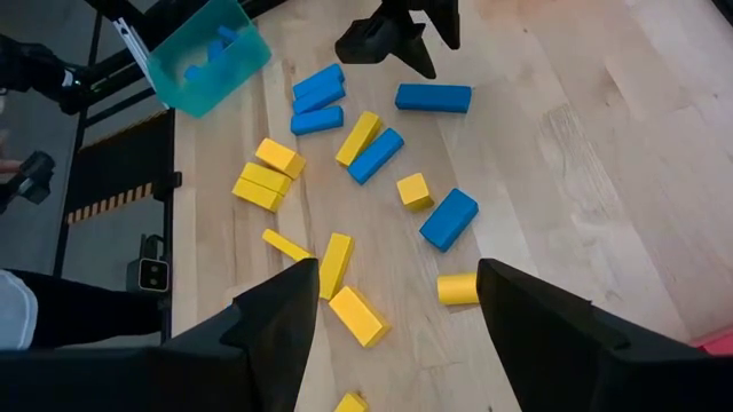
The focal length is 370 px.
Input: To bring the short yellow block at (273, 153) into the middle of the view after focusing on the blue block at (456, 211), should I tell the operator to pan right or left? Format: JSON
Output: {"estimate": "left"}
Input: The short yellow block at (273, 153) is not as close as the blue block at (456, 211) to which side edge of the photo, right or left? Format: JSON
Output: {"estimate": "right"}
